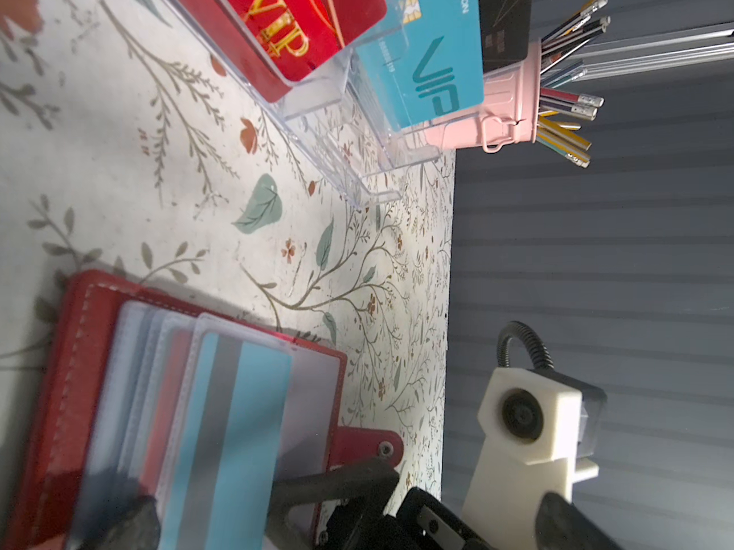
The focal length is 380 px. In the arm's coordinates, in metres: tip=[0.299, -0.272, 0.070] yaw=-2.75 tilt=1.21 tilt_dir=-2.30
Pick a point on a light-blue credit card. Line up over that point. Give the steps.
Light-blue credit card: pixel (229, 458)
Where the gripper would land: (200, 484)
Offset right in the picture ≈ 0.012 m
Offset up in the picture ≈ 0.003 m
Picture right, in the arm's axes = (cos(yaw), sin(yaw)) = (cos(-2.75), sin(-2.75)) = (-0.924, -0.382)
Picture up, in the arm's axes = (-sin(yaw), cos(yaw)) = (0.382, -0.924)
Move = offset right · picture right + offset up · picture up = 0.012 · (-0.924, -0.382) + 0.003 · (0.382, -0.924) = (-0.010, -0.007) m
Target = tip + move = (0.299, -0.272) + (-0.010, -0.007) = (0.289, -0.279) m
Distance to move = √((-0.010)² + (-0.007)²) = 0.012 m
Lined up to begin with (within 0.02 m)? 0.012 < 0.02, so yes
